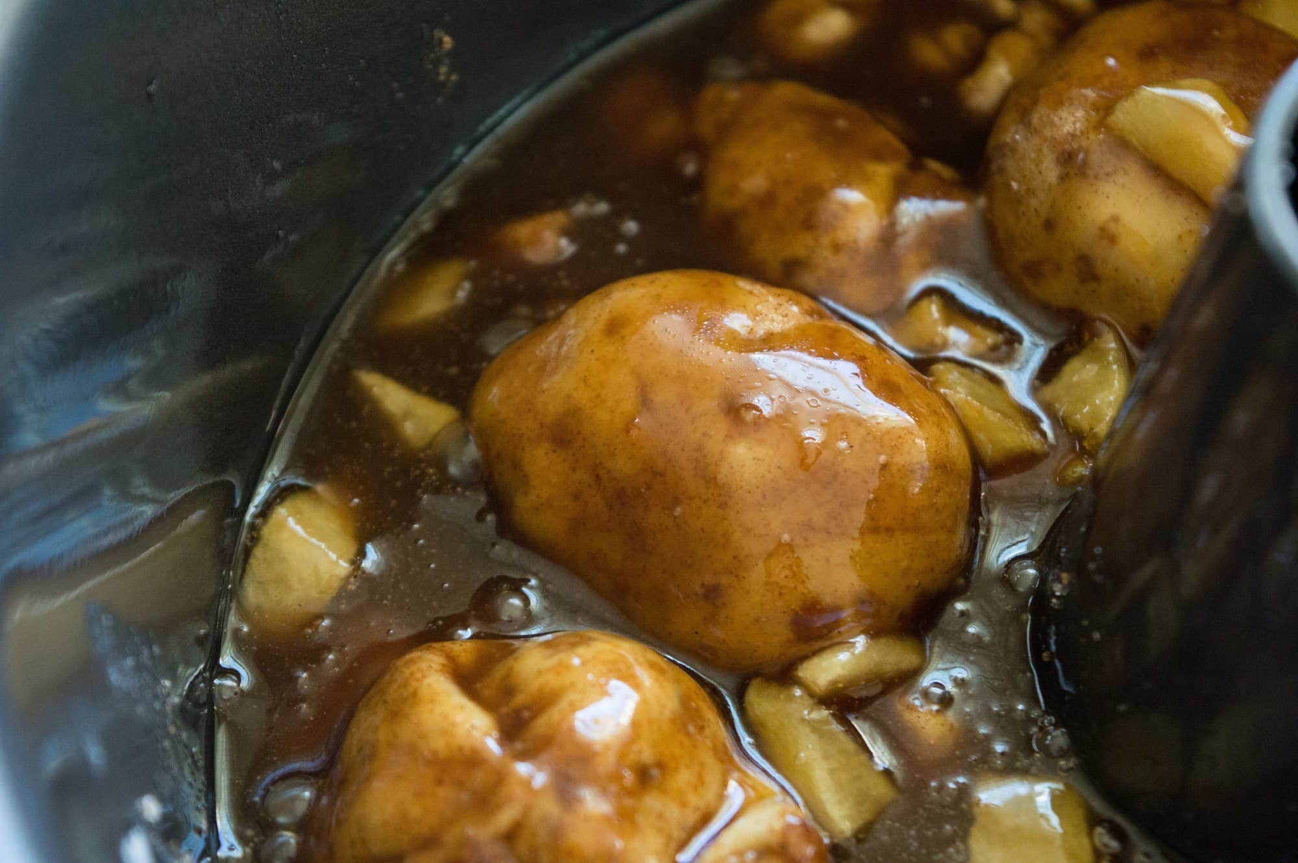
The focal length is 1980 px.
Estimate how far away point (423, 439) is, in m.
0.271
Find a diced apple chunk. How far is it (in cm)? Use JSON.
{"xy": [818, 756], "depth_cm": 23.6}
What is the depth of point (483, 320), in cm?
28.4
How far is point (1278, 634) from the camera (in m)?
0.208
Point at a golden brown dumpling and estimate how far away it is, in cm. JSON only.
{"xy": [727, 464], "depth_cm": 23.7}
